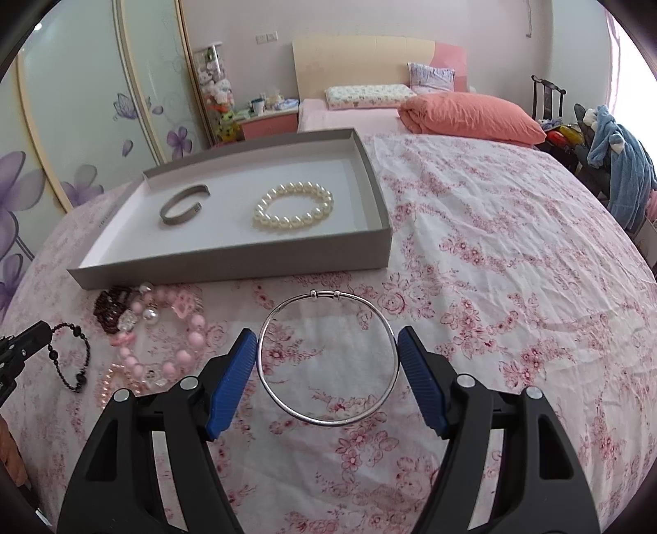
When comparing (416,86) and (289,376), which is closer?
(289,376)

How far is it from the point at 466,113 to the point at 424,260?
107.8 centimetres

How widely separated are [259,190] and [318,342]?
0.18 metres

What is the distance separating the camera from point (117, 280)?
170mm

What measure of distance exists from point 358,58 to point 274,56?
0.68m

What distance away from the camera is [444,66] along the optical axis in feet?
4.82

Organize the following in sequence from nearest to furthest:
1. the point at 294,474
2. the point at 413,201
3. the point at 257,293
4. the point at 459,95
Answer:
the point at 294,474
the point at 257,293
the point at 413,201
the point at 459,95

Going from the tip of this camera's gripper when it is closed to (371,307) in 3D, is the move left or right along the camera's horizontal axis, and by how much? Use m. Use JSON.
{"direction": "right", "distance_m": 0.025}

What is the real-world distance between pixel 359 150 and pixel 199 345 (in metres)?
0.24

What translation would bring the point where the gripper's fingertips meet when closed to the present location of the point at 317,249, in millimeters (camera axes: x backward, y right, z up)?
(-21, -7, 47)

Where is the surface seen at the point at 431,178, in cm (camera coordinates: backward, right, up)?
(-24.1, 10.9, 9.3)

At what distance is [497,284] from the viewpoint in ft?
0.49

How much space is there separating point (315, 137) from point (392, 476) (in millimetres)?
331

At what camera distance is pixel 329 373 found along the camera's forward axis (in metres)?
0.12

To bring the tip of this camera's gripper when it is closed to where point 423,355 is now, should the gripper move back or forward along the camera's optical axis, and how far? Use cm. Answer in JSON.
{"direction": "back", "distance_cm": 4.2}

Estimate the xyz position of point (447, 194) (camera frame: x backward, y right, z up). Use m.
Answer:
(-0.221, 0.116, 0.070)

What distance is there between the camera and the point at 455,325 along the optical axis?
13.4 cm

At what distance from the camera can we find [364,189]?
0.736ft

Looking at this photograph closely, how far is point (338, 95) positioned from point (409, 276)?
1.75 meters

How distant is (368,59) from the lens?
4.903 feet

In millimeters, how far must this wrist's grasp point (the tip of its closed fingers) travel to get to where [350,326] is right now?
18

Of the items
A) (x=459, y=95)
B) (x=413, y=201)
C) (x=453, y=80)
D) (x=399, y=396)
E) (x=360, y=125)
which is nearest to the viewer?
(x=399, y=396)

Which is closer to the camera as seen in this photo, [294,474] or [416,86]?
[294,474]

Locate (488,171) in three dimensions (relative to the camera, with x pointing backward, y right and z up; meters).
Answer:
(-0.258, 0.202, 0.120)

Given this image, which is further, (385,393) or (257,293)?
(257,293)

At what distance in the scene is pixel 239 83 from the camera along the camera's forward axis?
1627mm

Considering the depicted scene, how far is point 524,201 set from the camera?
0.21 meters
